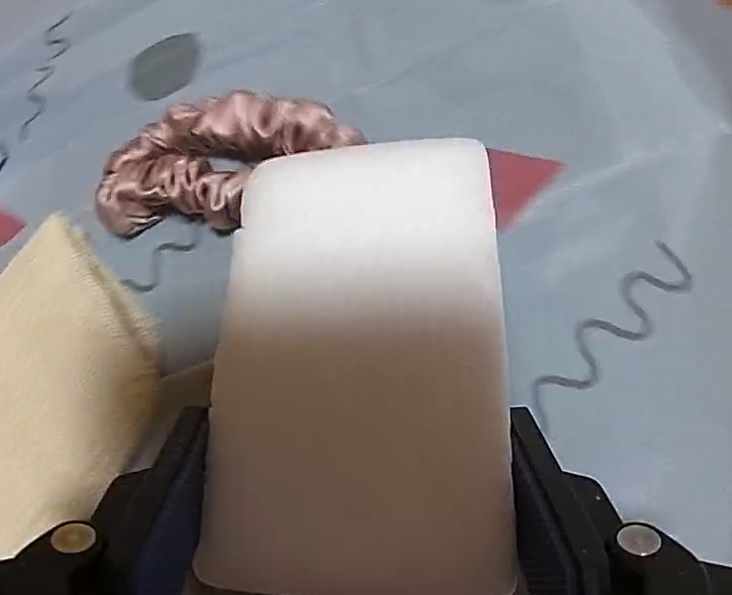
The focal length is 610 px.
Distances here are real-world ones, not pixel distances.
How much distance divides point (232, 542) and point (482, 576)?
0.145ft

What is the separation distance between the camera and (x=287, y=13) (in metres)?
0.198

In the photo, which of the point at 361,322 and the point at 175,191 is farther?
the point at 175,191

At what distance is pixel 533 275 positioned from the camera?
147 millimetres

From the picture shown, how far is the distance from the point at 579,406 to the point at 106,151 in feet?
0.570

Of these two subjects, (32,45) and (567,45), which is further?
(32,45)

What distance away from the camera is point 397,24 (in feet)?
0.598

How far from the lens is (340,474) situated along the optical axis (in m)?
0.104

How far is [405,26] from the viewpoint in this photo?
18.2 centimetres

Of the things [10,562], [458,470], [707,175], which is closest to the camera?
[10,562]

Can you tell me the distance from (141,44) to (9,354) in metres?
0.130

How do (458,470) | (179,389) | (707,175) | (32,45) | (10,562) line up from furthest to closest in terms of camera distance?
(32,45) → (179,389) → (707,175) → (458,470) → (10,562)

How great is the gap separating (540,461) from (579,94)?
108 millimetres

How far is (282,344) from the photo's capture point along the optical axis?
4.55 inches

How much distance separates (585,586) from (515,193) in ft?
0.349

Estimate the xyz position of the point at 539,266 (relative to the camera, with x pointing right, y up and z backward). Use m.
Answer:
(0.043, 0.007, -0.147)

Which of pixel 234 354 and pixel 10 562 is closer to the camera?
pixel 10 562

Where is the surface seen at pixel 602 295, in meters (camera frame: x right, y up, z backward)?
(0.057, 0.000, -0.141)

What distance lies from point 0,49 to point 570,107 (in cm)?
26.6

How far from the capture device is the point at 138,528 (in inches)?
3.21

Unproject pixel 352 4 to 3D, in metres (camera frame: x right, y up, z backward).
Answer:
(-0.004, 0.099, -0.191)

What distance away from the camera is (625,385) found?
0.132 metres

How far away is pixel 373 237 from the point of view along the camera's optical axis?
12.1 centimetres
